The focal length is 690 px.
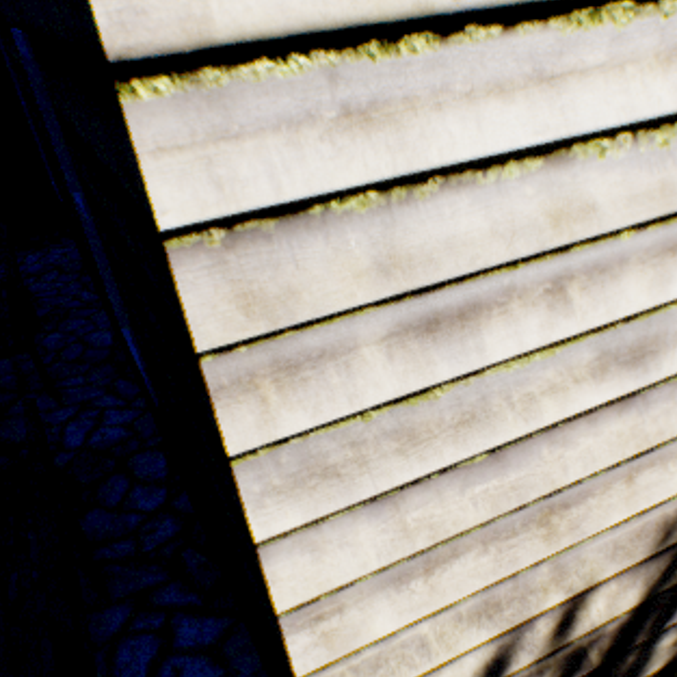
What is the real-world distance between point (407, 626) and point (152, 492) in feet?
10.3

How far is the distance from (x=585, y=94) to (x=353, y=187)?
53 cm

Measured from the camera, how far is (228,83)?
118 centimetres

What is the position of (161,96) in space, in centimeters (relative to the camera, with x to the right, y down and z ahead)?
(-26, -35, 115)

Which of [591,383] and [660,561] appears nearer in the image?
[591,383]

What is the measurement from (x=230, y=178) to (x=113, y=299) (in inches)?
129

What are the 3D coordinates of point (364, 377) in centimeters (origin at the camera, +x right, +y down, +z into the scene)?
(6, 9, 146)

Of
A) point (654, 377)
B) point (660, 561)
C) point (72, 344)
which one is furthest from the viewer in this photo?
point (72, 344)

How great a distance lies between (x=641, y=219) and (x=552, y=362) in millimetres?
384

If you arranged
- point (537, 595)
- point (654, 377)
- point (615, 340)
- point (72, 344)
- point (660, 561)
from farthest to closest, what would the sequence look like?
point (72, 344)
point (660, 561)
point (537, 595)
point (654, 377)
point (615, 340)

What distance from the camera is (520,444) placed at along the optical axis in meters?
1.72

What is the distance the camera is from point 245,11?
1.16 m

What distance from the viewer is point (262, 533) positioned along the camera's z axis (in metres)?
1.50

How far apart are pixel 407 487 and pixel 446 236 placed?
59cm

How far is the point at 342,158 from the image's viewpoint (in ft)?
4.23

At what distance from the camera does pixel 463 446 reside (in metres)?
1.64

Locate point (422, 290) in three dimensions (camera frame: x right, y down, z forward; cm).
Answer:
(18, -9, 145)

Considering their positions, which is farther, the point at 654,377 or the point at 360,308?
the point at 654,377

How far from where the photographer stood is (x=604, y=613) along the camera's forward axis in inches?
85.5

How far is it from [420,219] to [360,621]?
1.02 metres

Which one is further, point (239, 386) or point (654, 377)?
point (654, 377)

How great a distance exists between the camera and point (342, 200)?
1.32 meters

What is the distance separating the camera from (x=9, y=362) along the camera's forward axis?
22.4ft
